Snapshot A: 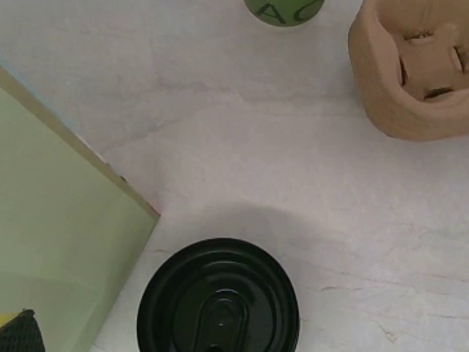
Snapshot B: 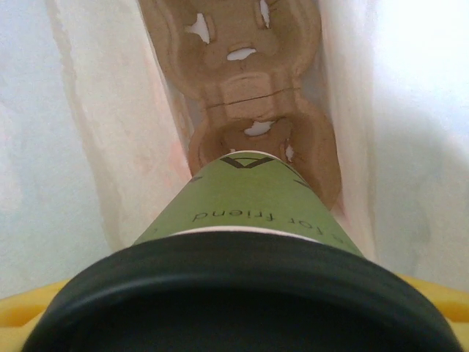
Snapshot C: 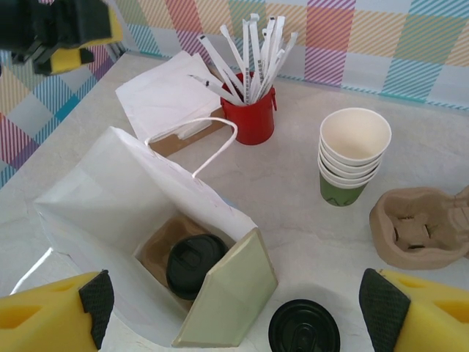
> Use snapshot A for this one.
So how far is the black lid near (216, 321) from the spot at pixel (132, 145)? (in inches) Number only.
5.6
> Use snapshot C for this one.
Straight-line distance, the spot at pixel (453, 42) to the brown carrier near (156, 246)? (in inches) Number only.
24.5
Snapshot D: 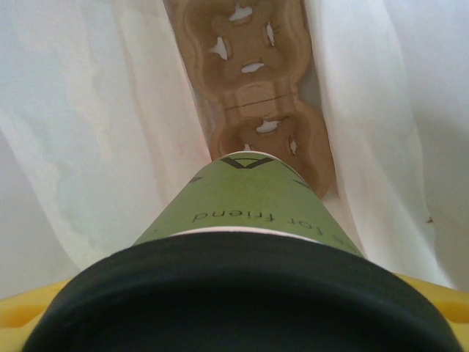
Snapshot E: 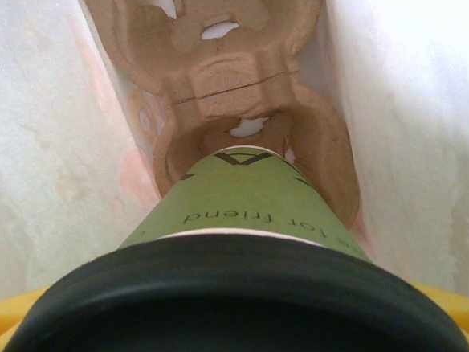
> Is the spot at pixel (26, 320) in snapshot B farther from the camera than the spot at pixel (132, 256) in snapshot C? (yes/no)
no
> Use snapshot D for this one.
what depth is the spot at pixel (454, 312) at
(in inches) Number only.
2.8
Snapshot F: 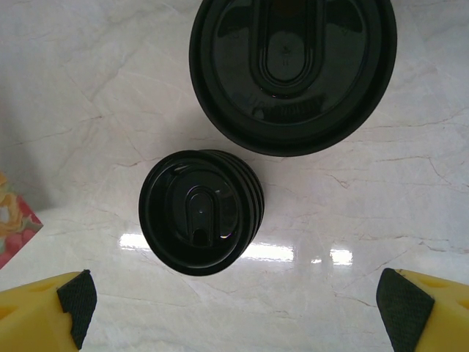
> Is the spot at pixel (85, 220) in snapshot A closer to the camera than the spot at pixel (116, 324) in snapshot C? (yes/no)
yes
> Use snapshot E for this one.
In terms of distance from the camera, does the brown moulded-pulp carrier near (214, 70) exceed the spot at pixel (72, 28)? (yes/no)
no
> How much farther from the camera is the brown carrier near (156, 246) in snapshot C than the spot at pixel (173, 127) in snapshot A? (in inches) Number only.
4.3
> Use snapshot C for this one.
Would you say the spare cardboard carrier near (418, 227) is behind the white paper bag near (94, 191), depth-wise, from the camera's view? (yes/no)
yes
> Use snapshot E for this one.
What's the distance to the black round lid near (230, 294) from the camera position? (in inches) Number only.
2.1
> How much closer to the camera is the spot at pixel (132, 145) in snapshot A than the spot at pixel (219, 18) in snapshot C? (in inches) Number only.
11.0
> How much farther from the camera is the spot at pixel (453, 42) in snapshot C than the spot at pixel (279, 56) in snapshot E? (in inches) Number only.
13.1
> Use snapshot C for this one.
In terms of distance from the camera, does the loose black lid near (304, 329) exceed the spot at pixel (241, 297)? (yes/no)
yes
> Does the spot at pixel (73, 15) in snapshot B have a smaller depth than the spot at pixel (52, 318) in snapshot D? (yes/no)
no
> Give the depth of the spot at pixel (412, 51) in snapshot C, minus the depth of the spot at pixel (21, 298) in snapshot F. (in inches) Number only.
18.2
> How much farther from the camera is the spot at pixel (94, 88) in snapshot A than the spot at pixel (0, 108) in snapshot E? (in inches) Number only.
7.1
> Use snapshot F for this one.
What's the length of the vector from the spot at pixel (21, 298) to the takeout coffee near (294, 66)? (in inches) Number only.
4.6
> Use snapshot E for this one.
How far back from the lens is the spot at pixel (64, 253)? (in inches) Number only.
10.0
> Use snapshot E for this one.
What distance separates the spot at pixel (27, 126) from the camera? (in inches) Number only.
8.6
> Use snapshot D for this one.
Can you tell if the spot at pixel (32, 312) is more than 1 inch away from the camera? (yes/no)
yes
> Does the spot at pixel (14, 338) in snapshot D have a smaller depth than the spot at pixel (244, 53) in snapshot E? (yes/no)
yes
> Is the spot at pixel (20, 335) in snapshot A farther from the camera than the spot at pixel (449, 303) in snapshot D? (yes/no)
yes
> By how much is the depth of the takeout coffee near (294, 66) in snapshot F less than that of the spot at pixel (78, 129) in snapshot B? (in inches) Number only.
4.7
